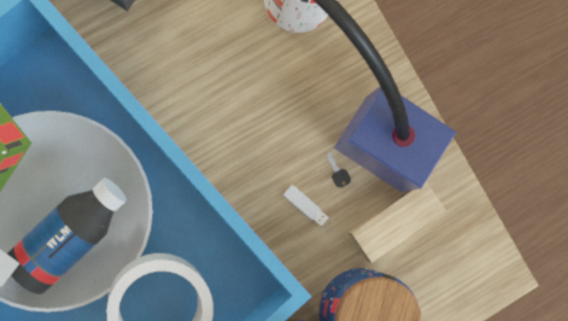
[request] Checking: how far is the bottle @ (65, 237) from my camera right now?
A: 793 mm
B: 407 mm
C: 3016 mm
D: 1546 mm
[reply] A
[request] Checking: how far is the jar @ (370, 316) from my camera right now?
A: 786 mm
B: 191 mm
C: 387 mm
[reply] A
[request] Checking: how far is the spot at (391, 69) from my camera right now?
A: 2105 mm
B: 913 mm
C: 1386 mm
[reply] B
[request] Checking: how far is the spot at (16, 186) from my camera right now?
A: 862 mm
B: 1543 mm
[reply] A
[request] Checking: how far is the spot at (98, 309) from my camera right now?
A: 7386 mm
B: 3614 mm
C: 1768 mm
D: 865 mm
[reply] D
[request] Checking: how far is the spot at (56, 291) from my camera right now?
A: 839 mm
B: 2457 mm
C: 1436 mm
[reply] A
